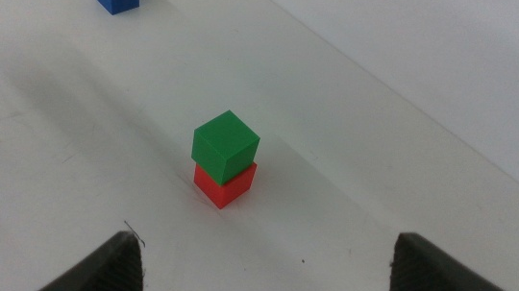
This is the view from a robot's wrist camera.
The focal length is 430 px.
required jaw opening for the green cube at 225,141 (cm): 7
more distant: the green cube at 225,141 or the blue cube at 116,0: blue cube
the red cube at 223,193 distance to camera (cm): 49
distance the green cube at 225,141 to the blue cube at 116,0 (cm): 36
